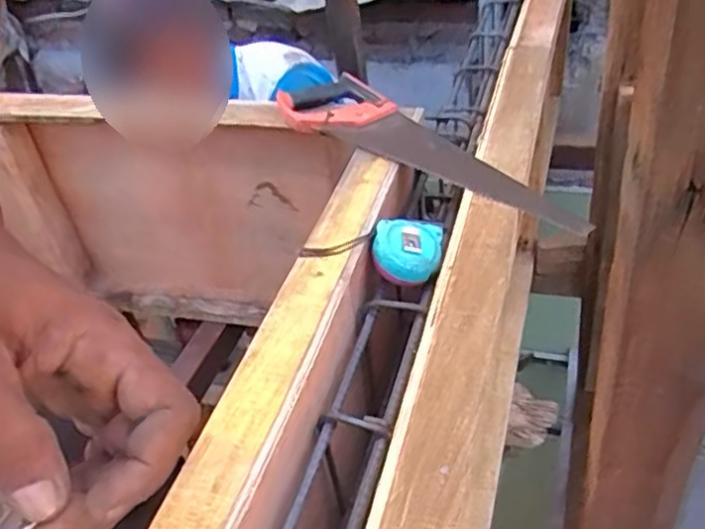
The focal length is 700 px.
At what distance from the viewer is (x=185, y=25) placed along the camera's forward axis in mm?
1948

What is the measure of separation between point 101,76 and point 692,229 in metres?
2.002

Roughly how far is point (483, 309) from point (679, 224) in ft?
1.001

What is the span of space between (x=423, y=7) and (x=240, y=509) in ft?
5.343

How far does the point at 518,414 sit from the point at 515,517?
3.452 feet

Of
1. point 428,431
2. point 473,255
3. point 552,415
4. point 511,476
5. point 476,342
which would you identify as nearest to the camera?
point 428,431

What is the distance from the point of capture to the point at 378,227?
781 mm

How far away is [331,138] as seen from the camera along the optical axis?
37.29 inches

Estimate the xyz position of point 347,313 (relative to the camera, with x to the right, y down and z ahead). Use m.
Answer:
(-0.004, 0.051, 0.720)

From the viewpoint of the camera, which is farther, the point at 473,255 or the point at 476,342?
the point at 473,255

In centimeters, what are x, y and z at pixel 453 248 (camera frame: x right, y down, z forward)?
(10.7, -1.6, 73.3)

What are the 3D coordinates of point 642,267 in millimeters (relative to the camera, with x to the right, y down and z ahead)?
(164, 2, 387)

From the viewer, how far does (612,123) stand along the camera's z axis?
1.032m

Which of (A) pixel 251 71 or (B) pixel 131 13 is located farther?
(B) pixel 131 13

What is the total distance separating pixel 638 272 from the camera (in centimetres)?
39.0

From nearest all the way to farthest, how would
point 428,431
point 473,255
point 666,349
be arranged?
point 666,349 < point 428,431 < point 473,255

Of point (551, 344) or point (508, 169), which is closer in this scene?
point (508, 169)

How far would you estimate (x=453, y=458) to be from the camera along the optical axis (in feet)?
1.759

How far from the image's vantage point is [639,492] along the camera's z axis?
0.528 meters

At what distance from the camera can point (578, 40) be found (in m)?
1.845

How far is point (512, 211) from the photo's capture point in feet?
2.516

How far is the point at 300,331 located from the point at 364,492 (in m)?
0.164

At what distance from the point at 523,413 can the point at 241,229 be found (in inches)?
24.98
